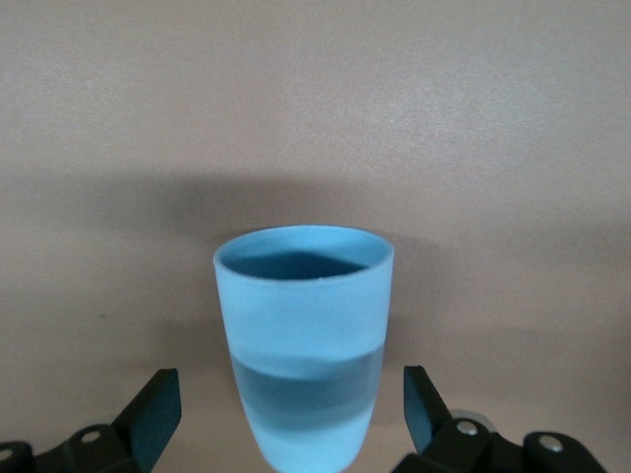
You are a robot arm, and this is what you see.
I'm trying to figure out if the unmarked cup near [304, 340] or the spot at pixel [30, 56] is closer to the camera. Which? The unmarked cup near [304, 340]
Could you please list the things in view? A blue cup, two black gripper fingers, a plain beige surface
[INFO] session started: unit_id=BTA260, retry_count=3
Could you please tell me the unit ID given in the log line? BTA260
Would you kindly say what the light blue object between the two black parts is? It is a plain light blue cup.
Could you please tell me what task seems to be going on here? Possibly grasping a cup
